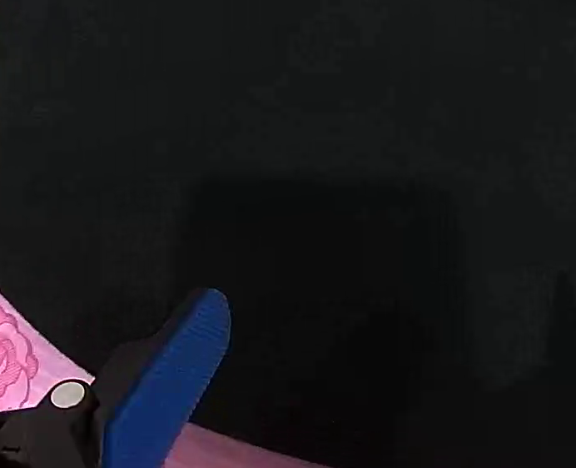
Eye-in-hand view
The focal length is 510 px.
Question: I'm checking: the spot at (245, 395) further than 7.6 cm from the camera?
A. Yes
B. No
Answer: A

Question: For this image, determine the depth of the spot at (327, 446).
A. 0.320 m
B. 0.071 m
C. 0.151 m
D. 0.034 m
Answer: C

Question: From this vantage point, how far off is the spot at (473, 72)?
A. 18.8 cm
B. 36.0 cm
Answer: A

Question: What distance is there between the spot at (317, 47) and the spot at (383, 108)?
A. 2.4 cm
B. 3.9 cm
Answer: B

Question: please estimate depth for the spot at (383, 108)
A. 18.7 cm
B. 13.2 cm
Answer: A

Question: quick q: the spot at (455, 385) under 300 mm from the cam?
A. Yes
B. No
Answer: A

